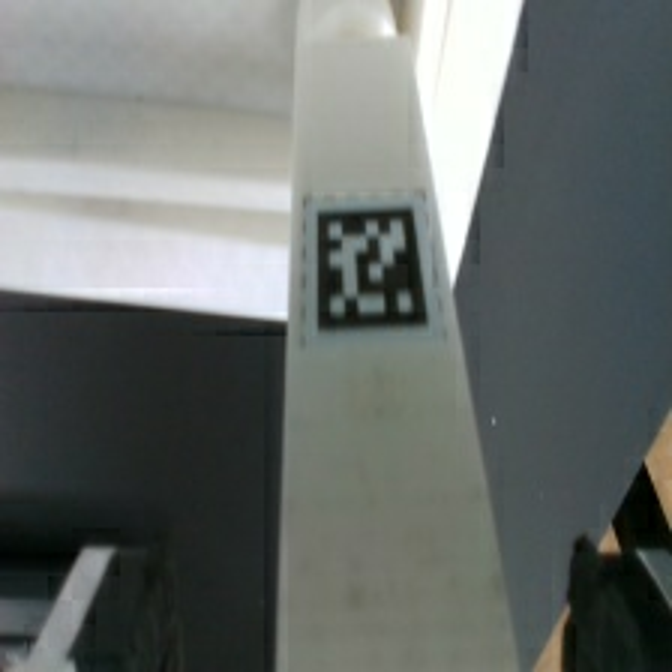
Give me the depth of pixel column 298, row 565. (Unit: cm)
6.5 cm.

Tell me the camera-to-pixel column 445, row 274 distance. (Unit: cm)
9.0 cm.

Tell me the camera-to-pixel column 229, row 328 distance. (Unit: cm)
21.7 cm.

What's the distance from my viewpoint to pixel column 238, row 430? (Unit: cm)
24.3 cm.

